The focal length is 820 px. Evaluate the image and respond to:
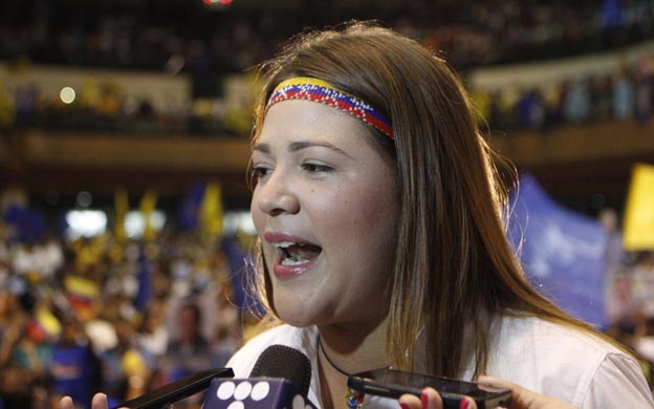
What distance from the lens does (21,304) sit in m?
5.91

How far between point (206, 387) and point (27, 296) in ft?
17.9

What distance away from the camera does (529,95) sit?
17094 millimetres

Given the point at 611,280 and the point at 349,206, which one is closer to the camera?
the point at 349,206

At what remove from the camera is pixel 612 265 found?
24.3ft

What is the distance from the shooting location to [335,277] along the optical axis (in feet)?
4.61

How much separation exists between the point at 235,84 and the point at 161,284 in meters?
14.2

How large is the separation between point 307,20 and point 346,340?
56.7 ft

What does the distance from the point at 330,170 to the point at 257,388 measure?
0.52 m

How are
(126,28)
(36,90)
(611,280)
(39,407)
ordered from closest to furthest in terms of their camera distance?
(39,407) < (611,280) < (36,90) < (126,28)

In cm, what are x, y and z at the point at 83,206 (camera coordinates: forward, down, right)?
(2559, 5, -762)

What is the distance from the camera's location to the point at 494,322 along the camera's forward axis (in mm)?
1499

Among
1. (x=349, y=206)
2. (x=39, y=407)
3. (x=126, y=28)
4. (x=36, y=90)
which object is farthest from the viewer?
(x=126, y=28)

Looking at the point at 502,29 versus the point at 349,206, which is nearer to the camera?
the point at 349,206

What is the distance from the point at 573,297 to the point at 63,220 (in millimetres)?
15760

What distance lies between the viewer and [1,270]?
8461 millimetres

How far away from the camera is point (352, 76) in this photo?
58.4 inches

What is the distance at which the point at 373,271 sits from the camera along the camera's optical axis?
1448mm

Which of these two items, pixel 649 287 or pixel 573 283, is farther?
pixel 649 287

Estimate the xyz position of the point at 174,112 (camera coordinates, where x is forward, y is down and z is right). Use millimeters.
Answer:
(21047, -2359, -3922)

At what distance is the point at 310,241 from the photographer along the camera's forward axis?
1396 mm

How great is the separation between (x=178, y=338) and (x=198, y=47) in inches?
747

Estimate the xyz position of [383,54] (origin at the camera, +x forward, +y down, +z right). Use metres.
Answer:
(1.51, -0.28, 0.10)
